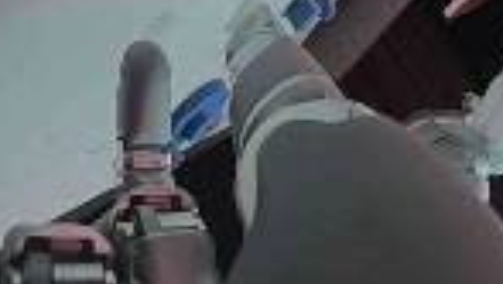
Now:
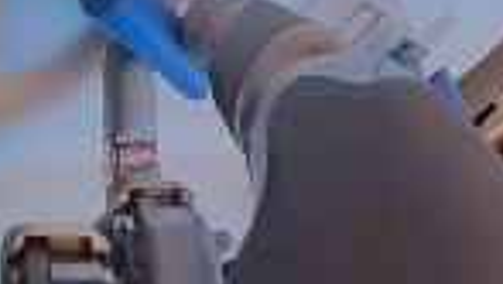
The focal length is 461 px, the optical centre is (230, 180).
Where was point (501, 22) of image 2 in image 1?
out of view
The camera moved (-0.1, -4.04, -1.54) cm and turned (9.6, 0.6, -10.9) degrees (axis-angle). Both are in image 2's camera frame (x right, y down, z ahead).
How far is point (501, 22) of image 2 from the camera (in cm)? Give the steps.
In image 1: out of view, so can't triangulate
Depth by eye ≈ 29.4 cm
